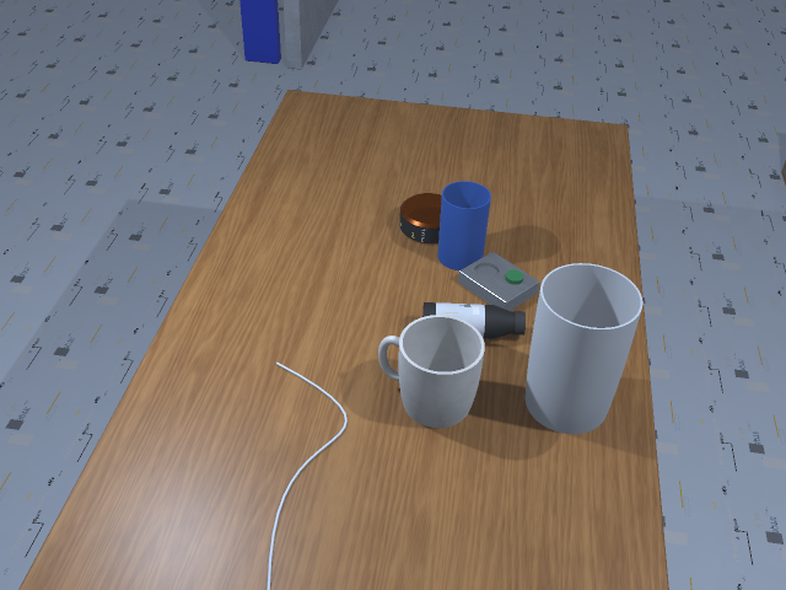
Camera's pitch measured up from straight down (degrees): 49°
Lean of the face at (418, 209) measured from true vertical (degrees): 90°
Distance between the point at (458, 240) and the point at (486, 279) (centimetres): 6.5cm
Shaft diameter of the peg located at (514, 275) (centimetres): 2.4cm
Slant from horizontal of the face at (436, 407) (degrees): 85°
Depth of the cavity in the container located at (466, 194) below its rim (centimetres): 9.7cm
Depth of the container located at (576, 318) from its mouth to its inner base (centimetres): 16.4cm
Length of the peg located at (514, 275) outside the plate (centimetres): 0.7cm
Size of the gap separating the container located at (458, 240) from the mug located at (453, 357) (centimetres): 19.9cm
